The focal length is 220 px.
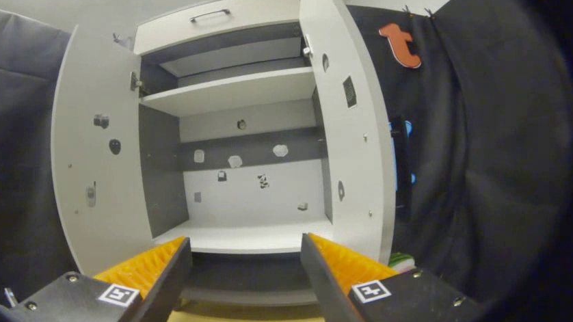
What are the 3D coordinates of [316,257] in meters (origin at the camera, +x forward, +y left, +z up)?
(0.121, -0.021, -0.066)

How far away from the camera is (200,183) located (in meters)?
0.757

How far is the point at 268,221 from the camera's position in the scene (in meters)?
0.743

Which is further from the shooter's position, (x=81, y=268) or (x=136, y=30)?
(x=136, y=30)

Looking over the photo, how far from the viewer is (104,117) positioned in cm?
32.6

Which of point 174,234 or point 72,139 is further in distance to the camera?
point 174,234

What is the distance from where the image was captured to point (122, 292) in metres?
0.056

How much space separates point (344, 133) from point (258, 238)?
1.335ft

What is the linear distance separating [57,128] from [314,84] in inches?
23.62

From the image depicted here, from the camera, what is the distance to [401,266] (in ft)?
2.074

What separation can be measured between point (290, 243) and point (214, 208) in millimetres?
377

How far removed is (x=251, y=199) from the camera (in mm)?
760

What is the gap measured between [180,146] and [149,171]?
9.56 inches

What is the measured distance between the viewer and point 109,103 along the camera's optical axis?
1.118 feet

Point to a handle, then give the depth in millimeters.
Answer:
(211, 14), 454 millimeters

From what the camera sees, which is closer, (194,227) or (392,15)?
(194,227)

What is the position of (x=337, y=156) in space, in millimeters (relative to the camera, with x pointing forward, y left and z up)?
(391, -93, 9)

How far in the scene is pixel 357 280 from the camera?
0.304 ft
